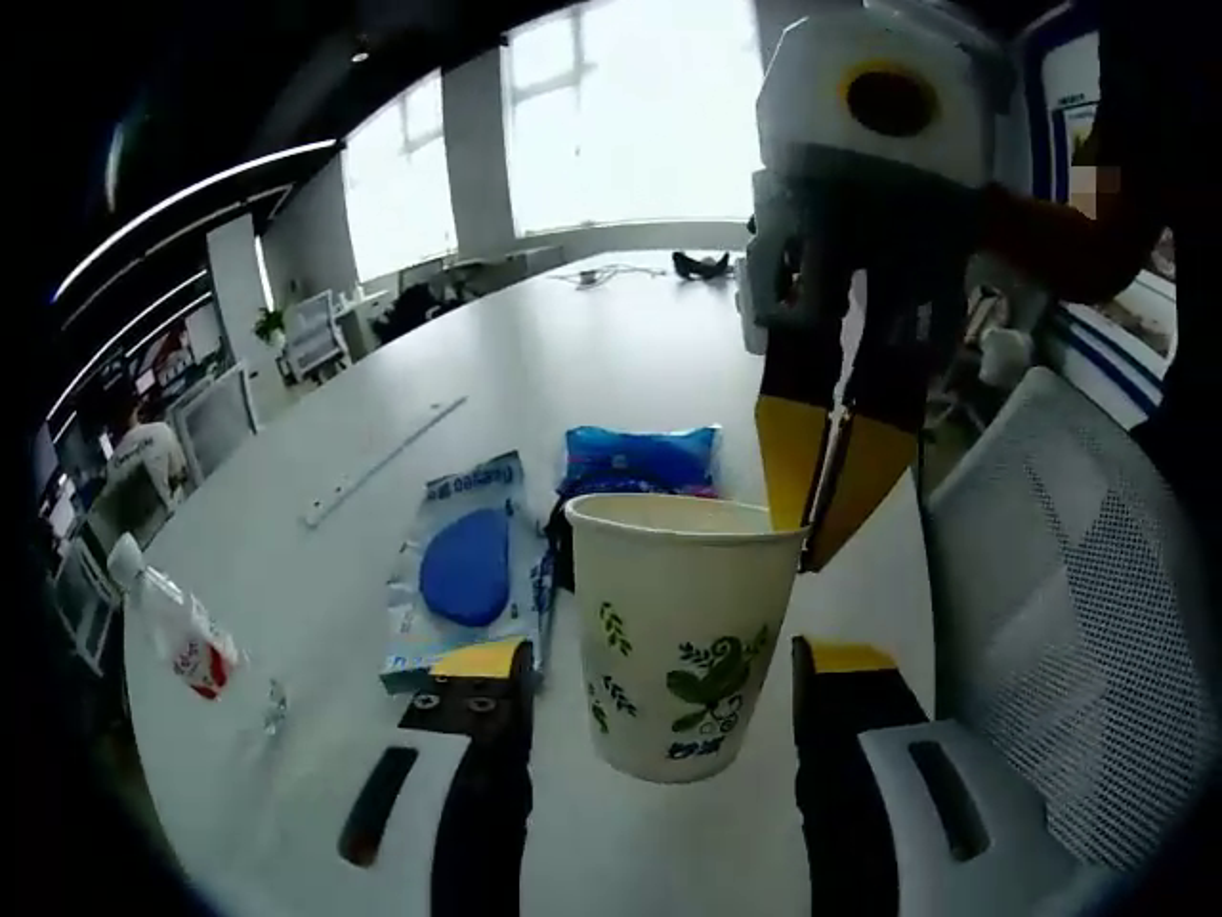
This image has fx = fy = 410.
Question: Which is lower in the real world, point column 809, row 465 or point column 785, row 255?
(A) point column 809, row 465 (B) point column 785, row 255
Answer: (A) point column 809, row 465

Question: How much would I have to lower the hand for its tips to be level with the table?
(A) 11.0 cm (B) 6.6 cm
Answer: (A) 11.0 cm

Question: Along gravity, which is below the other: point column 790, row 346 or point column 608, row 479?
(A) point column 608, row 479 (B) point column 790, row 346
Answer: (A) point column 608, row 479

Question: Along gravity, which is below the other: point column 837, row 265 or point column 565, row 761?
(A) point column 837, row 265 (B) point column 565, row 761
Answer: (B) point column 565, row 761

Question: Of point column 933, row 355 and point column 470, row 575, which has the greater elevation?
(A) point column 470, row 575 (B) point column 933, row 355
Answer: (B) point column 933, row 355

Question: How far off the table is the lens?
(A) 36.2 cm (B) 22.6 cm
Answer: (B) 22.6 cm

